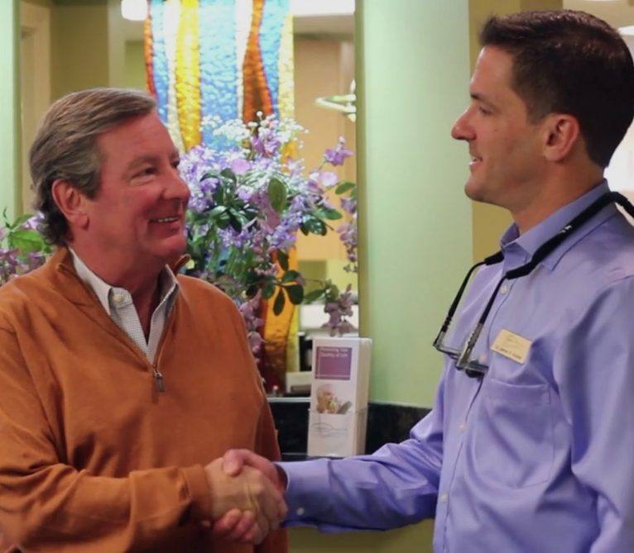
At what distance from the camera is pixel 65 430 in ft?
5.40

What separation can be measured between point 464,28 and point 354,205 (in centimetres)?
58

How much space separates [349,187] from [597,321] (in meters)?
1.50

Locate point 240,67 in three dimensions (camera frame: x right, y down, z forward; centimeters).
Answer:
(-20, -55, 300)

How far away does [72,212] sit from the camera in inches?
69.9

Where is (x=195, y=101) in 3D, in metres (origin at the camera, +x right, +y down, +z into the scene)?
(-0.32, -0.46, 3.00)

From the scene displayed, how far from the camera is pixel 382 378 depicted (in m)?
2.79

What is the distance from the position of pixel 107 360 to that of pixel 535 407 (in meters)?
0.64

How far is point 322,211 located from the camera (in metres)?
2.87

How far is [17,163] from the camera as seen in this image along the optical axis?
3.07 metres

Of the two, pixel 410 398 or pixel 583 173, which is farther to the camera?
pixel 410 398

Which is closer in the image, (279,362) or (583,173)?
(583,173)

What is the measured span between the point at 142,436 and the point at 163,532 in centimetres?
16

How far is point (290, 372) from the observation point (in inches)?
115

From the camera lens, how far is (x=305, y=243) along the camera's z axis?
9.58ft

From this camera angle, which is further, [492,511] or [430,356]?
[430,356]

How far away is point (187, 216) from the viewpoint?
9.00 ft

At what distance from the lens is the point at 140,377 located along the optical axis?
67.2 inches

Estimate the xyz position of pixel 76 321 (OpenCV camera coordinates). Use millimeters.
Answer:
(-361, 67, 1703)

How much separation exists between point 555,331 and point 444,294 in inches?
44.7

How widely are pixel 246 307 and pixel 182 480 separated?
1.20 m
